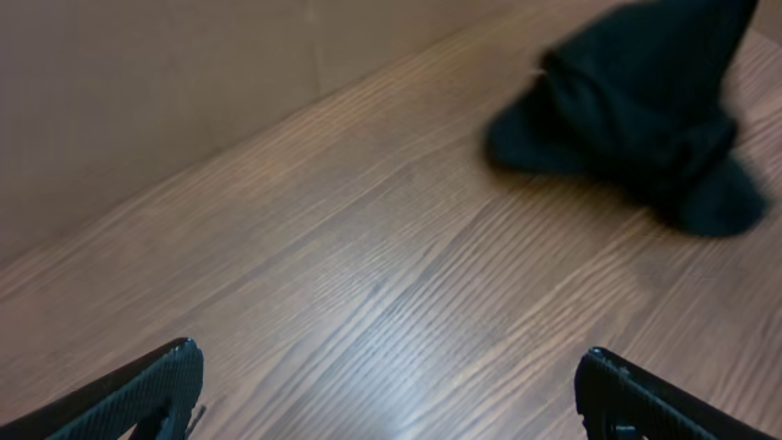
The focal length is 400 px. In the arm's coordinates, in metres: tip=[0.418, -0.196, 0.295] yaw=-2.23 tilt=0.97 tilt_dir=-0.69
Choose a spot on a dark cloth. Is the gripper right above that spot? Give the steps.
Dark cloth: pixel (620, 120)
Going straight down, the gripper lands at: (372, 420)
Error right in the image ≈ 0.232 m
Error up in the image ≈ 0.259 m
Image right, in the arm's axes = (cos(yaw), sin(yaw)) = (cos(-2.23), sin(-2.23)) = (-0.612, -0.790)
Image up, in the arm's axes = (-sin(yaw), cos(yaw)) = (0.790, -0.612)
Move = error right × image right + error up × image up = 0.232 × (-0.612, -0.790) + 0.259 × (0.790, -0.612) = (0.063, -0.342) m
Goal = tip + move = (0.418, -0.196) + (0.063, -0.342) = (0.481, -0.538) m
Distance to move = √(0.063² + (-0.342)²) = 0.348 m
Lined up (within 0.02 m)? 0.348 ≥ 0.02, so no
